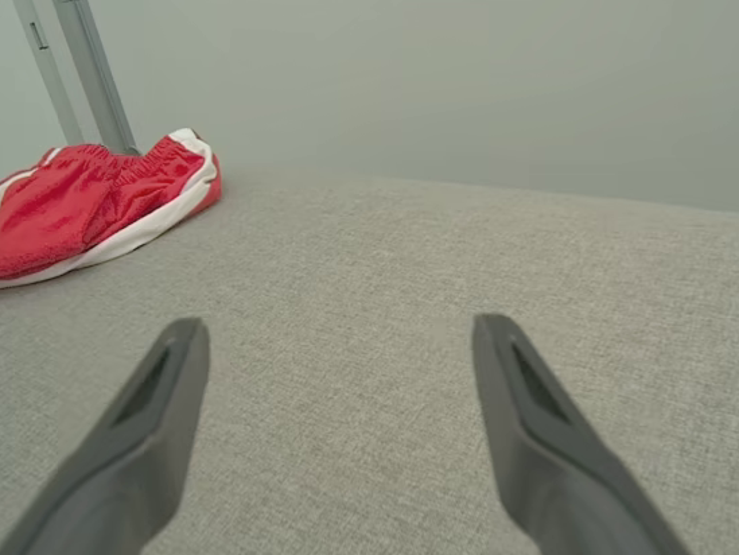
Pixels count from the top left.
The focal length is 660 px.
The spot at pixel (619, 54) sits 647 millimeters from the camera.
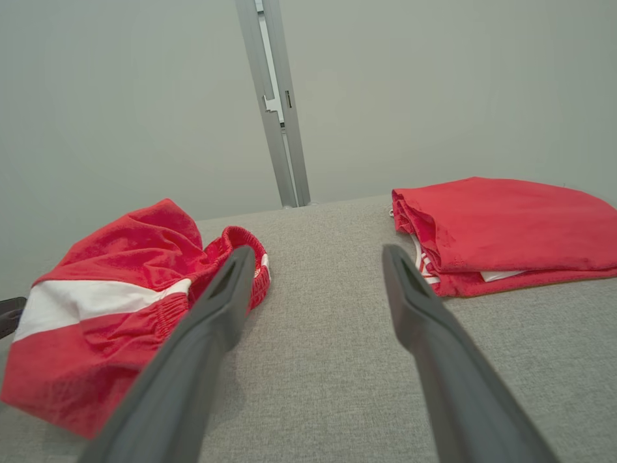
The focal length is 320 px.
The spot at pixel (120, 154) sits 754 millimeters from the camera.
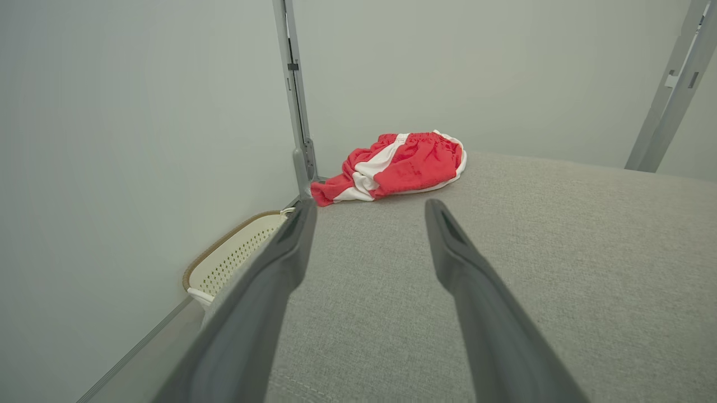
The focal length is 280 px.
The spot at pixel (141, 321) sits 511 millimeters from the camera.
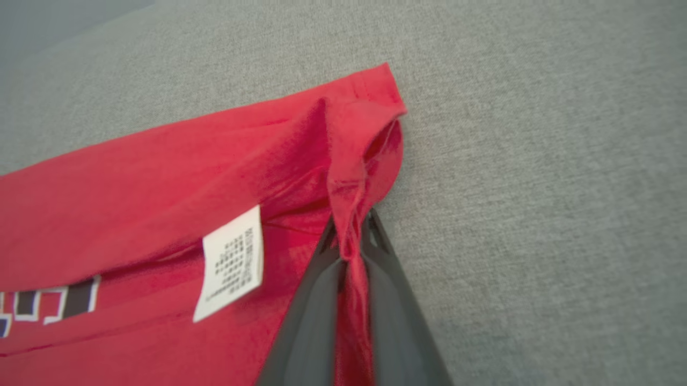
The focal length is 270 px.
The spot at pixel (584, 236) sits 88 millimeters from the camera.
